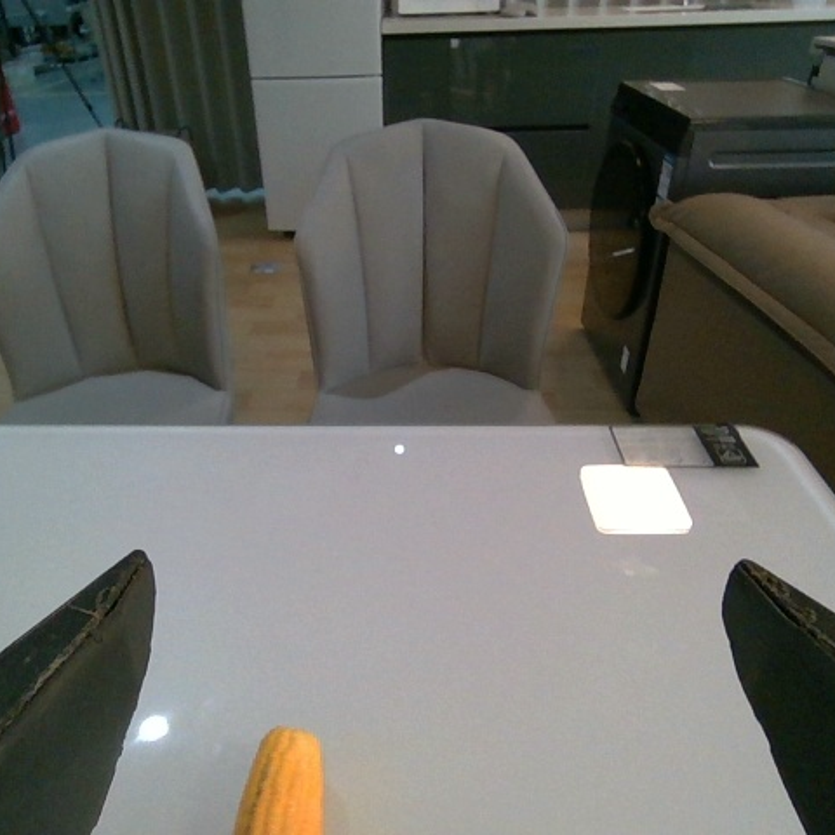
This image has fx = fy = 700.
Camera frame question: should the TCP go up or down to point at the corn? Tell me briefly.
Move down in the image.
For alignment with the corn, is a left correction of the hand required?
yes
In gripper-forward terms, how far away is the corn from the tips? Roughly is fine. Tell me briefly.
About 14 cm along the axis.
